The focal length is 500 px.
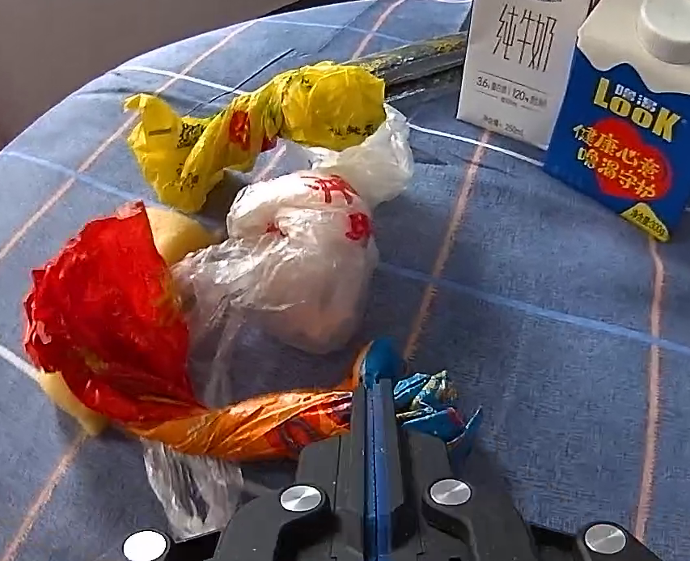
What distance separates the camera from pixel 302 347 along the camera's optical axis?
16.0cm

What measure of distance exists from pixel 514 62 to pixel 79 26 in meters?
1.285

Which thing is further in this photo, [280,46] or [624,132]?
[280,46]

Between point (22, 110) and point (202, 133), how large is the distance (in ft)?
3.990

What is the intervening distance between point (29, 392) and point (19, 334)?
0.027 metres

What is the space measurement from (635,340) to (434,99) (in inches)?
6.61

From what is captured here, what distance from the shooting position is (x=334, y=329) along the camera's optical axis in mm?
156

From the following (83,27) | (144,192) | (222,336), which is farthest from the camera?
(83,27)

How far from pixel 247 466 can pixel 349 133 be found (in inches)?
4.54

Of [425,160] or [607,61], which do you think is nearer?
[607,61]

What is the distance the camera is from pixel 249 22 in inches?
12.76

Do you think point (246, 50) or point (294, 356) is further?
point (246, 50)

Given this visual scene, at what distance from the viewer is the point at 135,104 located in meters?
0.183

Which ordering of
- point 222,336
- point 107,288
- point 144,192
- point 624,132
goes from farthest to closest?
point 144,192 → point 624,132 → point 222,336 → point 107,288

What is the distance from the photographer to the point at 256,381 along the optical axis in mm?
158

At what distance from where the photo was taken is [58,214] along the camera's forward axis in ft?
0.678

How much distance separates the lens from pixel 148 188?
22.1 cm

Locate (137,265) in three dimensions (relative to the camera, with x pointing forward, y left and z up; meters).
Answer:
(0.122, 0.054, 0.004)

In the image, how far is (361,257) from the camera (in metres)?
0.154

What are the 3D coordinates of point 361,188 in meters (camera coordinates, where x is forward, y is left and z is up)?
(0.172, -0.006, 0.032)

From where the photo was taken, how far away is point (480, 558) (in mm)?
62

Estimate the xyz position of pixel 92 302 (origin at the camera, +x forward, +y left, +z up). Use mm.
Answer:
(115, 64, -6)

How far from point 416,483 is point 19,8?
1332 millimetres
